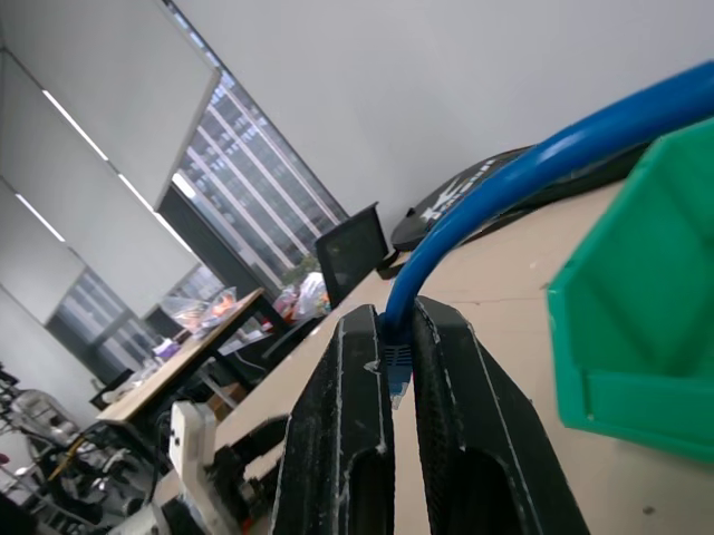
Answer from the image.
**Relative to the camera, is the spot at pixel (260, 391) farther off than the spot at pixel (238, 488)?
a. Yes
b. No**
a

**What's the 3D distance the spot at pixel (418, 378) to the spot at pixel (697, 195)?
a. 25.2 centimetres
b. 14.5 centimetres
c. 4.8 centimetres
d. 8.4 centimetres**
a

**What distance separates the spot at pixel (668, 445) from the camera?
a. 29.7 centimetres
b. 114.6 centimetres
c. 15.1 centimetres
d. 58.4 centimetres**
c

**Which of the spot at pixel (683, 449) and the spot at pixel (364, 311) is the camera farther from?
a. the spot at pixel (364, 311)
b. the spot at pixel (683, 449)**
b

